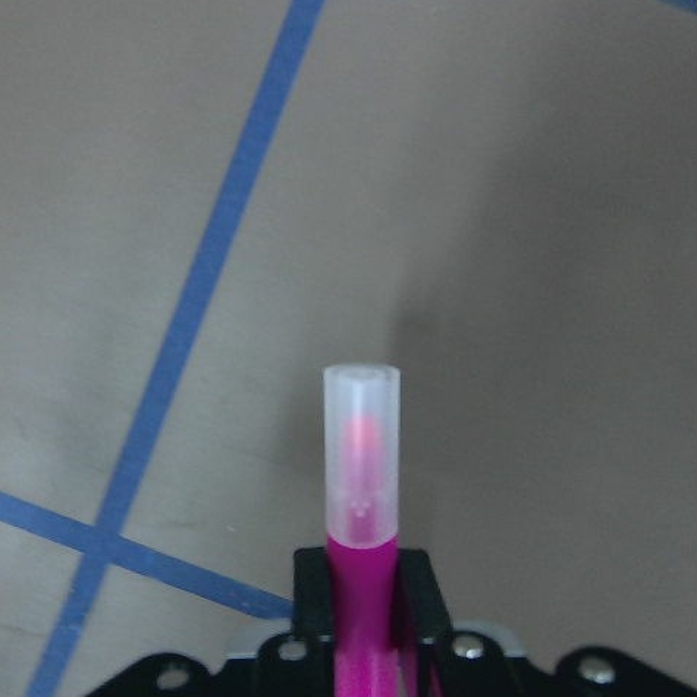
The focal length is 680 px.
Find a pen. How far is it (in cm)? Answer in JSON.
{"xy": [360, 392], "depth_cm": 14.6}
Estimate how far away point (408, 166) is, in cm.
22.5
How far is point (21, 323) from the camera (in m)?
0.231
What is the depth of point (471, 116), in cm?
22.3
